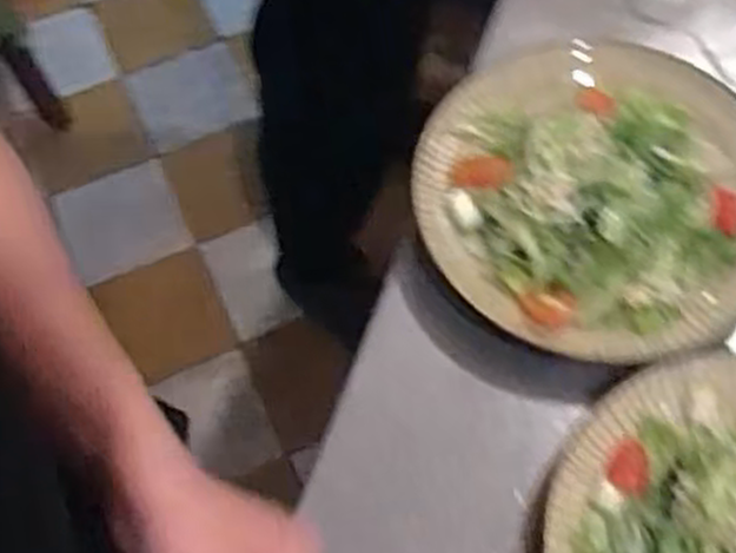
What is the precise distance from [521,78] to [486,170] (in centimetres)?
8.0

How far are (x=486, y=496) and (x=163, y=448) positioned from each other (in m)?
0.221

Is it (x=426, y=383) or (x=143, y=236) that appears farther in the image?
(x=143, y=236)

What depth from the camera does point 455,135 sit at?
25.55 inches

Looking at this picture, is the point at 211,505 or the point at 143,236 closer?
the point at 211,505

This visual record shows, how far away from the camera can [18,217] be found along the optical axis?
42.0 cm

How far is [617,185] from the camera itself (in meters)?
0.595

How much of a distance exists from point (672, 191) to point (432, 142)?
0.537ft

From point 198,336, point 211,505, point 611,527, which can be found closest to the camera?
point 211,505

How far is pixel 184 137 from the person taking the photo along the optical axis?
63.82 inches

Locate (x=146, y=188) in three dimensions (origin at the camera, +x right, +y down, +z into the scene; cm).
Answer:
(-37.5, -15.0, 159.3)

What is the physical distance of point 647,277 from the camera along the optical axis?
1.886ft

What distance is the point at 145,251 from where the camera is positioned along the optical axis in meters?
1.543

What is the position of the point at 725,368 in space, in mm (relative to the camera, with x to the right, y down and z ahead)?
(216, 55, 566)

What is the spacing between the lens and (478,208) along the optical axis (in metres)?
0.626

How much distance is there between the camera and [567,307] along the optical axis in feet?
1.928

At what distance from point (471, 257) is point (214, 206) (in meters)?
1.019

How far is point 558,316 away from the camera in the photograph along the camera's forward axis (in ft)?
1.923

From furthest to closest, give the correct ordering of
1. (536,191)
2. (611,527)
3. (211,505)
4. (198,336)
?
(198,336) → (536,191) → (611,527) → (211,505)

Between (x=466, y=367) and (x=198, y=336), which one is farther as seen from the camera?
(x=198, y=336)

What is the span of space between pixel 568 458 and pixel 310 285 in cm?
96.1

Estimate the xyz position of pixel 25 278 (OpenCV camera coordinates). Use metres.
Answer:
(-0.150, 0.001, 0.412)

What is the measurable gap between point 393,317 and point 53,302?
9.81 inches
